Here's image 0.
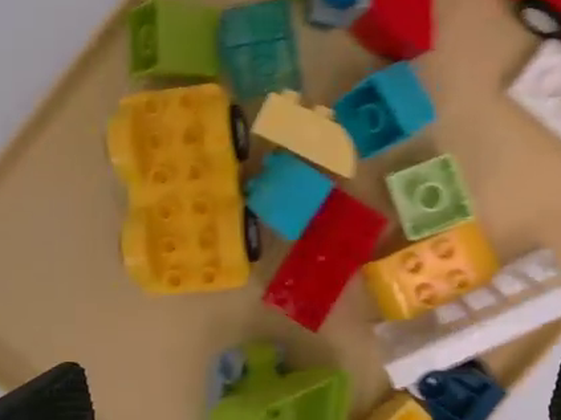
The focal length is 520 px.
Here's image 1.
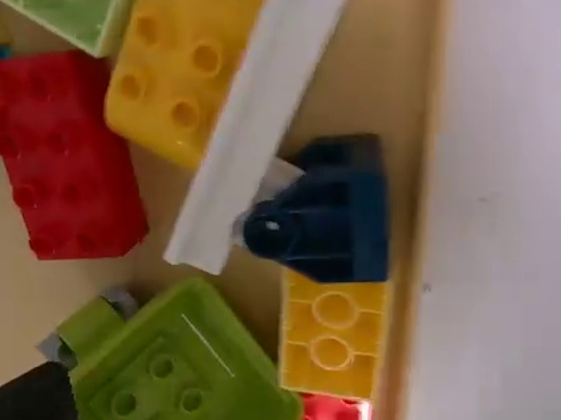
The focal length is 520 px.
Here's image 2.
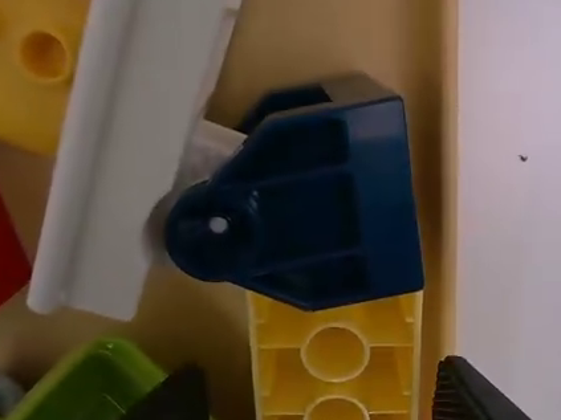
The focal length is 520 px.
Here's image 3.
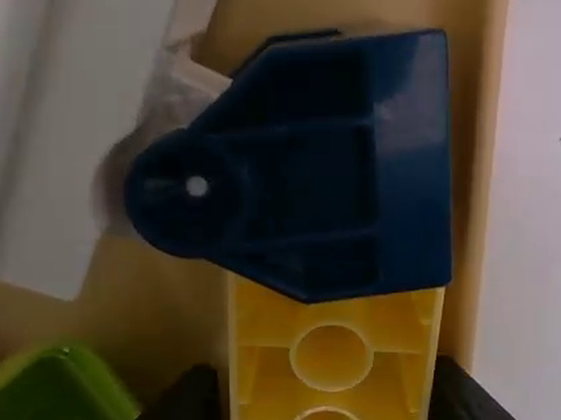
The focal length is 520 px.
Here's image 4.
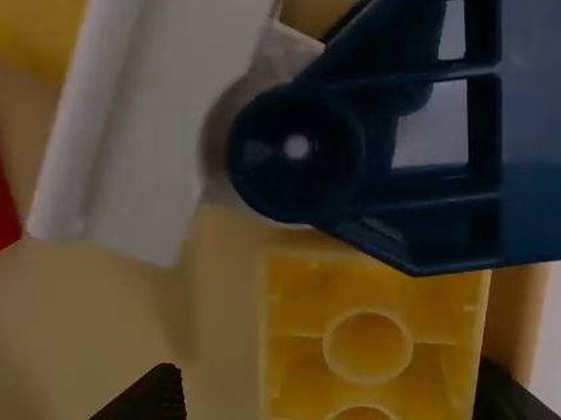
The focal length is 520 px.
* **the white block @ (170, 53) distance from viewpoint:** 51 mm
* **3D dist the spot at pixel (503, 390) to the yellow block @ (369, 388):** 20 mm
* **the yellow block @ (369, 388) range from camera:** 79 mm
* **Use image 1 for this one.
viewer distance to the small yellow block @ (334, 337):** 159 mm
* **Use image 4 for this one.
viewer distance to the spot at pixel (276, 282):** 80 mm
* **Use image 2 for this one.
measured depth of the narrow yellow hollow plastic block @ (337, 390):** 102 mm
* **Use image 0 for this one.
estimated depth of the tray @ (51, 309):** 282 mm
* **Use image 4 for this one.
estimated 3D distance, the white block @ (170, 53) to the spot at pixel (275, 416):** 57 mm
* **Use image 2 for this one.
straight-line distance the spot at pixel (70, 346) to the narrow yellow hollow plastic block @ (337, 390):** 70 mm
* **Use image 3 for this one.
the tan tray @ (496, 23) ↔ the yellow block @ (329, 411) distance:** 70 mm
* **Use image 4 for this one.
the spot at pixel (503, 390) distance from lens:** 76 mm
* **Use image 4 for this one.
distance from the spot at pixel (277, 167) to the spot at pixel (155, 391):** 45 mm
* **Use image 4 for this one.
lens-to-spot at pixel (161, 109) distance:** 54 mm
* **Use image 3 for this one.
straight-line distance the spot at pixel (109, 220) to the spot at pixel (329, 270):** 27 mm
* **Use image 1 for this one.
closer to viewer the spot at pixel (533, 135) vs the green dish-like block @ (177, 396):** the spot at pixel (533, 135)
